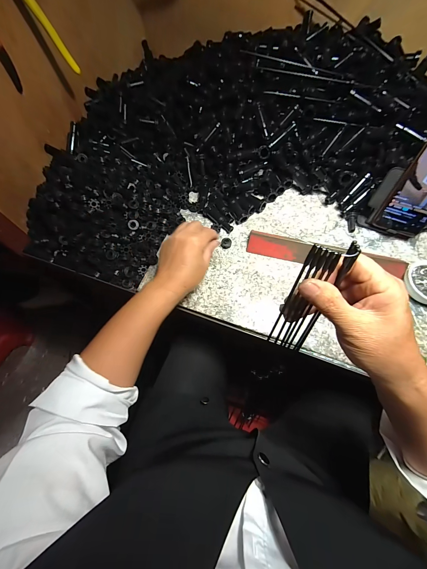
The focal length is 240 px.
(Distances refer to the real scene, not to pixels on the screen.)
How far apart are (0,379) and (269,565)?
1456mm

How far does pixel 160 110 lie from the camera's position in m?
0.51

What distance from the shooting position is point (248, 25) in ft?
1.72

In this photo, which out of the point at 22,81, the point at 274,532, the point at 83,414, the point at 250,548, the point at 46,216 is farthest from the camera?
the point at 46,216

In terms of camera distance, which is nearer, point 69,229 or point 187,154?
point 69,229

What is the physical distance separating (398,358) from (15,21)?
0.63 meters

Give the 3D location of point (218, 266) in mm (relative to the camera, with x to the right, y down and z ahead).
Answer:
(9, -33, 419)

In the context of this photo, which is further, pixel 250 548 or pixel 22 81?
pixel 22 81

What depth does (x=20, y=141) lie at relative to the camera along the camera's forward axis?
1.309ft

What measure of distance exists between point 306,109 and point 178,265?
0.40 m

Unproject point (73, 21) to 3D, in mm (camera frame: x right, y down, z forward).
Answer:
(-249, -467, 421)

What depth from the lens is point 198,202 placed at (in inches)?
18.83

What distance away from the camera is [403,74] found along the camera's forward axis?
0.43m

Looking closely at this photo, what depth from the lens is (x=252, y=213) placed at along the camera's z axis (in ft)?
1.53

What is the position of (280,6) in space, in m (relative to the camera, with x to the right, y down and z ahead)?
(0.138, -0.570, 0.485)

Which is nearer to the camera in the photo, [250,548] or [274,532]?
[250,548]

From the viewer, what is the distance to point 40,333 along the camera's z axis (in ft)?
3.98

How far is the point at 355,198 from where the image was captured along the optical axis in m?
0.45

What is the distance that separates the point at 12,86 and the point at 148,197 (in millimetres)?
246

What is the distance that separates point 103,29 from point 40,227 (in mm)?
426

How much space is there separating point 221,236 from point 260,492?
1.208 ft

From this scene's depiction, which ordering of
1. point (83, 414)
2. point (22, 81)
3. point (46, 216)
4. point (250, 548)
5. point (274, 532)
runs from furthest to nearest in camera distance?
point (46, 216) → point (22, 81) → point (83, 414) → point (274, 532) → point (250, 548)

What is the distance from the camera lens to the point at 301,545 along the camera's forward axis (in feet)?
0.60
